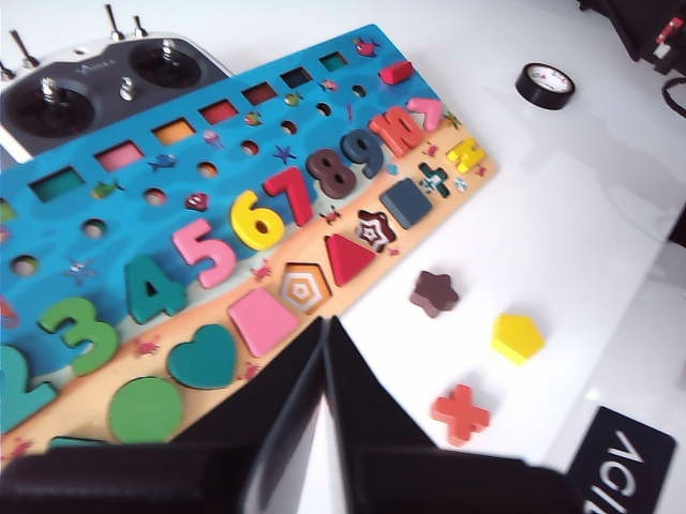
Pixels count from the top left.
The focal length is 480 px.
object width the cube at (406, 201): 4 cm
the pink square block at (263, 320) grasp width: 3 cm
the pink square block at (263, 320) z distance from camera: 31 cm
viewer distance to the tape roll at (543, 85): 61 cm
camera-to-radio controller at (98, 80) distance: 36 cm
